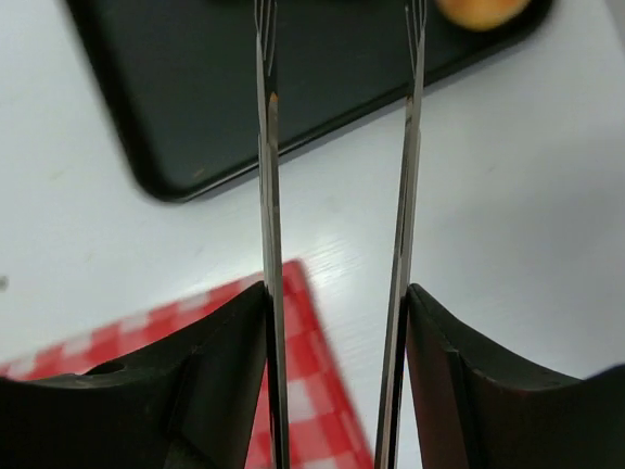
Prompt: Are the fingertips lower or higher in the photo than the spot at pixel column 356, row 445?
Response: Higher

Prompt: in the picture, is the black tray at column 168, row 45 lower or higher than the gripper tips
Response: Higher

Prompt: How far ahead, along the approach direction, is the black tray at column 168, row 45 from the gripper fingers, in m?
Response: ~0.264 m

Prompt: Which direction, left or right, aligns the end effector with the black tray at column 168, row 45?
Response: Left

